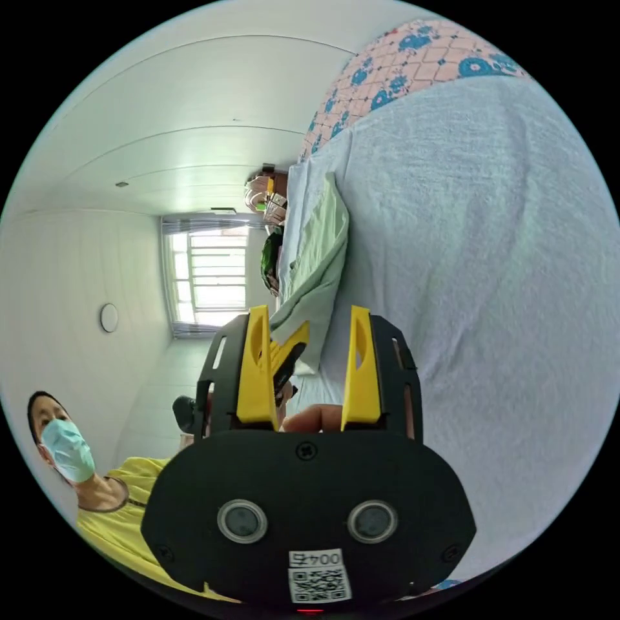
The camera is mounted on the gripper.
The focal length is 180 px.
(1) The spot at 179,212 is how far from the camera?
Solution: The spot at 179,212 sits 2443 mm from the camera.
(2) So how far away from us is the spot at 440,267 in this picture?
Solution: The depth of the spot at 440,267 is 151 mm.
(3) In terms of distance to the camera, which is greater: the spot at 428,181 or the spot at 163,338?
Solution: Of the spot at 428,181 and the spot at 163,338, the one farther from the camera is the spot at 163,338.
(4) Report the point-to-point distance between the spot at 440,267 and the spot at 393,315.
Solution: The distance separating the spot at 440,267 and the spot at 393,315 is roughly 89 mm.
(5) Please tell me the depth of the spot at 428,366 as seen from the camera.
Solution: The distance from the camera to the spot at 428,366 is 168 mm.
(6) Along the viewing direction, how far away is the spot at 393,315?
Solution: The depth of the spot at 393,315 is 222 mm.
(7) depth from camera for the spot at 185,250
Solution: The camera depth at the spot at 185,250 is 3088 mm.
